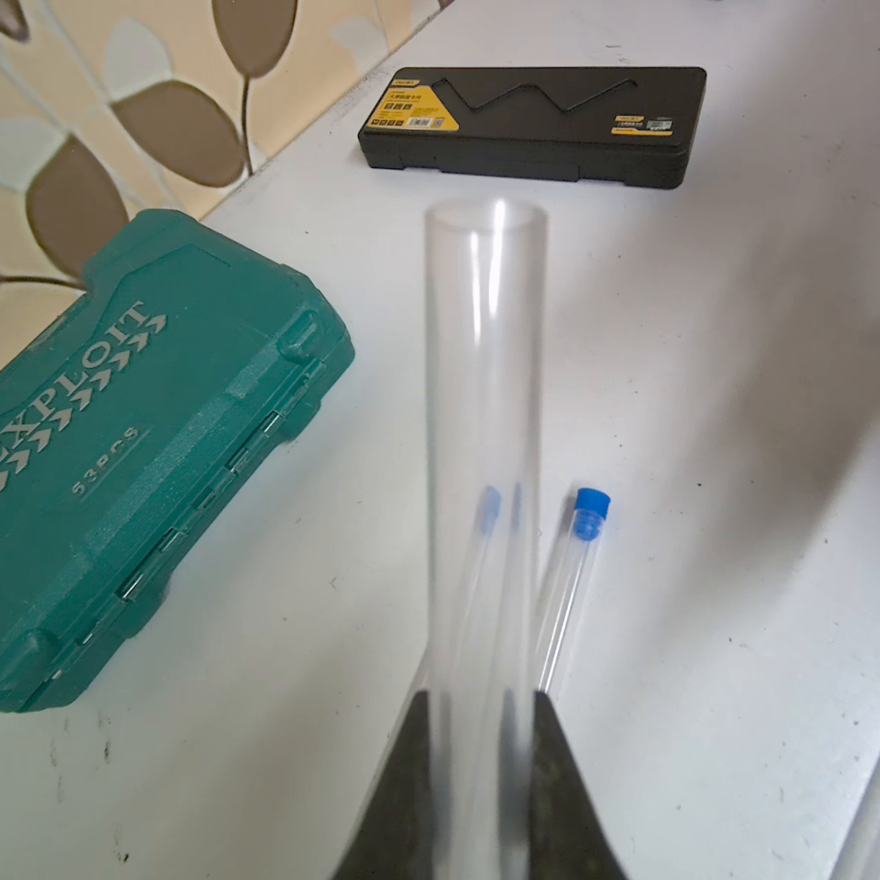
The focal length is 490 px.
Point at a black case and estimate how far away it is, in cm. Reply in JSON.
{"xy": [549, 123], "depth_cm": 33.8}
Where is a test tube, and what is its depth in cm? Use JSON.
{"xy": [559, 603], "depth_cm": 22.3}
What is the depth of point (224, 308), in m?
0.27
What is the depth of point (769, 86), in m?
0.35
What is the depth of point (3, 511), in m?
0.23
